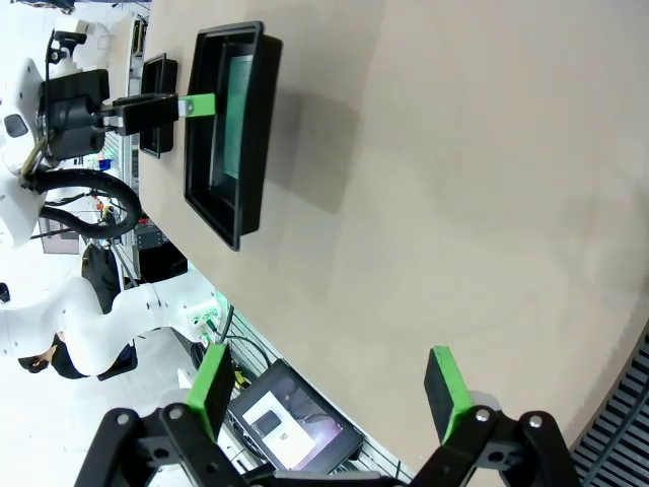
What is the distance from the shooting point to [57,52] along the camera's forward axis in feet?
0.763

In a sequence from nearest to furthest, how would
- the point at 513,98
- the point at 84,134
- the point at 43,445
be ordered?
1. the point at 513,98
2. the point at 84,134
3. the point at 43,445

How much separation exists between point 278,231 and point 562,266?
0.287 metres

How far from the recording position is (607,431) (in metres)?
0.152

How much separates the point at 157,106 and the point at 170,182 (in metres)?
0.360

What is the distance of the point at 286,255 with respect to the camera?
15.45 inches

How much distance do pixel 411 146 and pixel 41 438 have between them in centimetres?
263.7

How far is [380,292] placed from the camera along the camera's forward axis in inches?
11.87

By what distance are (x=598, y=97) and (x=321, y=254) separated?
0.884 feet

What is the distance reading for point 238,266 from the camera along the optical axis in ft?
1.576

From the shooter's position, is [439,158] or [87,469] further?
[439,158]

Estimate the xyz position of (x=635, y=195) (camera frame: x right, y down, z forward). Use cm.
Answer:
(17.1, -3.1, 14.5)

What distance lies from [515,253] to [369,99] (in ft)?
0.530

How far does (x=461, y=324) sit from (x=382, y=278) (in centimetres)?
7.8

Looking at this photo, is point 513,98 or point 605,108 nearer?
point 605,108

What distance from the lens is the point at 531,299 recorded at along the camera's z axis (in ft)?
0.673

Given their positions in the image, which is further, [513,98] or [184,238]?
[184,238]

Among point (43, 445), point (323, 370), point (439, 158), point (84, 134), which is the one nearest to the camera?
point (439, 158)

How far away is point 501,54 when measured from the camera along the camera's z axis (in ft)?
0.609

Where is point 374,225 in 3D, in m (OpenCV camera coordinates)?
(0.041, -0.022, 0.294)

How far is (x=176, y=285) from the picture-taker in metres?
0.831

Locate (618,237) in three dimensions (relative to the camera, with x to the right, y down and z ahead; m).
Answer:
(0.166, -0.008, 0.157)

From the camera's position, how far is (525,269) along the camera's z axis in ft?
0.676
